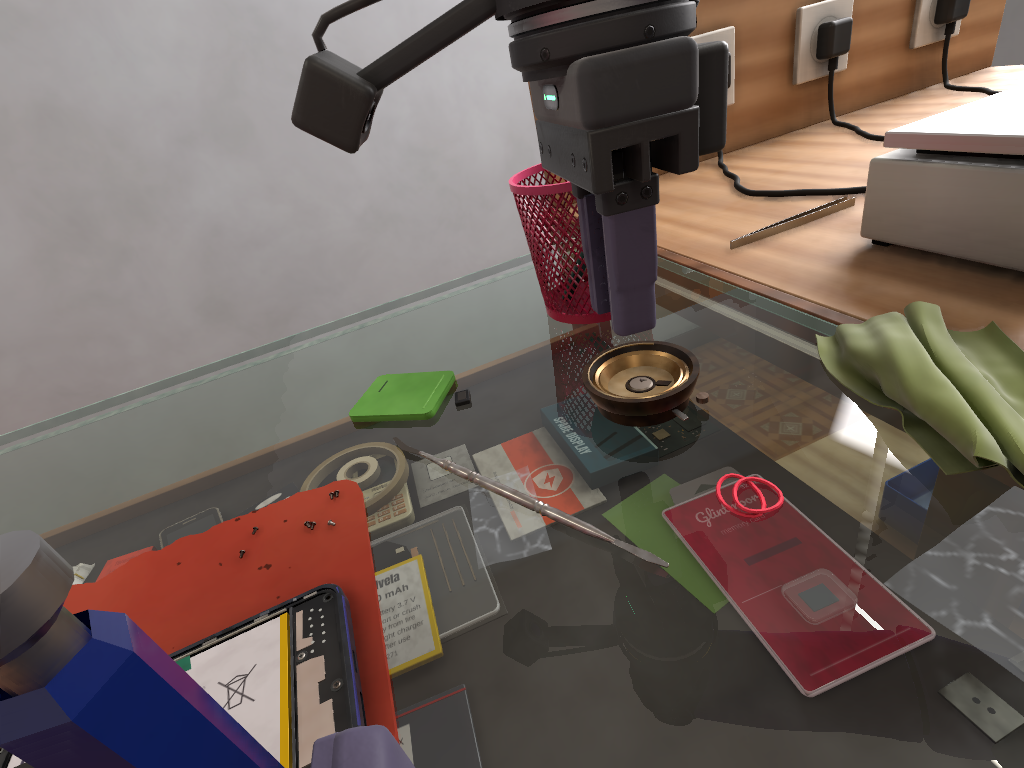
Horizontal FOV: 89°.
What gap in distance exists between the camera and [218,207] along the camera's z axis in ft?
4.20

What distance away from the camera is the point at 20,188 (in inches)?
44.74

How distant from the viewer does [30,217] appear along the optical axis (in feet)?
3.82

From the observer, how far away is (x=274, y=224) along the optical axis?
4.396 ft

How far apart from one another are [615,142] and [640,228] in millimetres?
39

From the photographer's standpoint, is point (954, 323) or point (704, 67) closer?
point (704, 67)

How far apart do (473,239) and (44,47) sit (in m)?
1.00

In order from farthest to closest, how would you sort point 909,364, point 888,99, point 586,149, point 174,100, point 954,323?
point 174,100 > point 888,99 > point 954,323 > point 909,364 > point 586,149

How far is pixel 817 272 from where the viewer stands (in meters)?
0.36

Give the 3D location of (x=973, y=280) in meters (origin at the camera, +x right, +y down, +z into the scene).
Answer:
(0.271, -0.061, 0.306)

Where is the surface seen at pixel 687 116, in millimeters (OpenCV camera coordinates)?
(57, -87, 169)

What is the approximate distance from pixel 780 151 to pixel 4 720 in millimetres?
772

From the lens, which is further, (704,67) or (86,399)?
(86,399)

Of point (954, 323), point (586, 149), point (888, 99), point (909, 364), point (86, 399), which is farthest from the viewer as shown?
point (86, 399)

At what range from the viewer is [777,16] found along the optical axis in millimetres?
634

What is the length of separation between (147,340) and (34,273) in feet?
0.85

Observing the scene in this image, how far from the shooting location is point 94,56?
3.570ft

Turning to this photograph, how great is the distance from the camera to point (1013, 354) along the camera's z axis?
0.787 feet

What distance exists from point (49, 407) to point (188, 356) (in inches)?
13.78

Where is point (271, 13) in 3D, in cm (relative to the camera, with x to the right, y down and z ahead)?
(-53.5, -82.4, 115.9)

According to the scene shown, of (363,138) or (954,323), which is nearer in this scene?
(363,138)

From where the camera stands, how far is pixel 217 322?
139.2 centimetres

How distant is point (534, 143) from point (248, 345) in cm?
98.3
